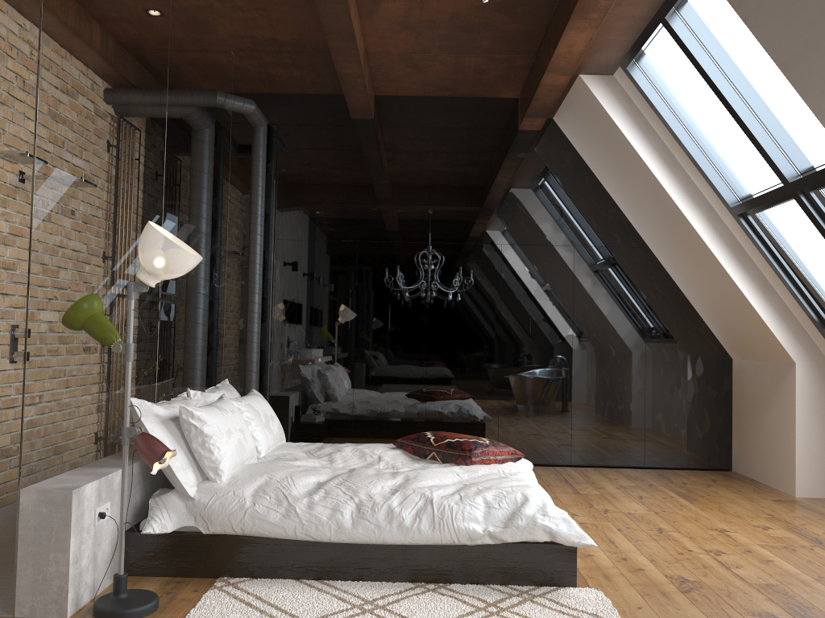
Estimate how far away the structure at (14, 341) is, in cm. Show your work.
Opposite edges: (15, 324), (13, 363)
Real size: about 25.2 cm
Size in pixels = sqrt((15 - 13)^2 + (363 - 324)^2) = 39 px
Focal length: about 710 px
Distance = focal length * real size / size in pixels = 710 * 25.2 / 39 = 458.8 cm
